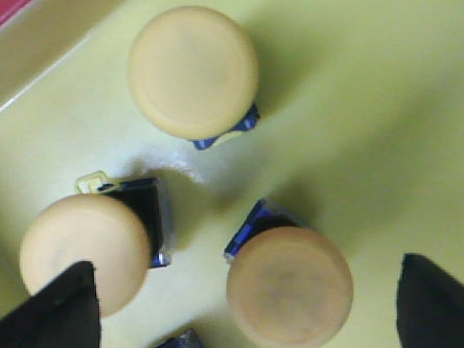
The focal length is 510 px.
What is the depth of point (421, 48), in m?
0.23
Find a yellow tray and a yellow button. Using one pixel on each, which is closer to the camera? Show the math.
Yellow tray: at (420, 41), depth ≈ 22.5 cm
Yellow button: at (192, 59), depth ≈ 15.1 cm
Depths: 15.1 < 22.5
Closer: yellow button
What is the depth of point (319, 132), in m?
0.23
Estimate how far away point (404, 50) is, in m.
0.23
